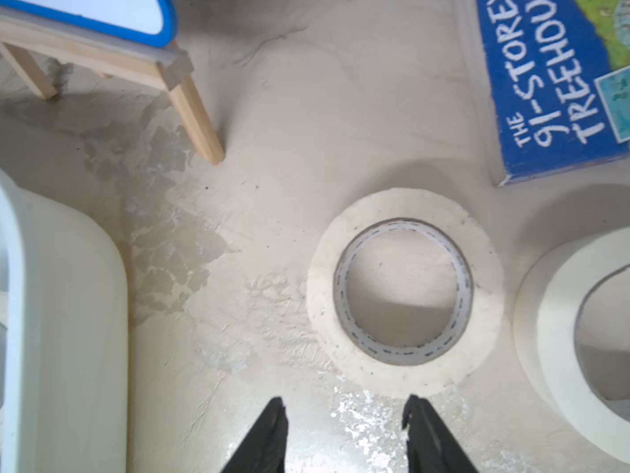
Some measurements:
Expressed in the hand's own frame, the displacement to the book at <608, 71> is 15.3 centimeters to the right, 9.6 centimeters up and 14.0 centimeters forward.
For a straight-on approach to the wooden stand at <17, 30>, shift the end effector 19.5 centimeters to the left and 11.6 centimeters up.
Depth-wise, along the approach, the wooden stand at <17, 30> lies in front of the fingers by 14.4 centimeters.
